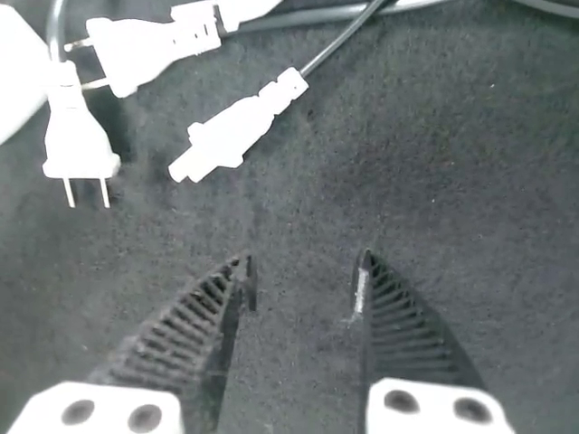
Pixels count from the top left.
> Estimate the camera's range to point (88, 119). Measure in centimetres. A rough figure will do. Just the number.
14
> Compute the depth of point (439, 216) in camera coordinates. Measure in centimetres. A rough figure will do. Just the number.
15
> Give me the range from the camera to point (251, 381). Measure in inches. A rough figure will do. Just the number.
7
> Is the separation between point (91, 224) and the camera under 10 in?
yes
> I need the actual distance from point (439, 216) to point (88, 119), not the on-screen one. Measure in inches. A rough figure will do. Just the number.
5
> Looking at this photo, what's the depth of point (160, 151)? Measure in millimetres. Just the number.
152
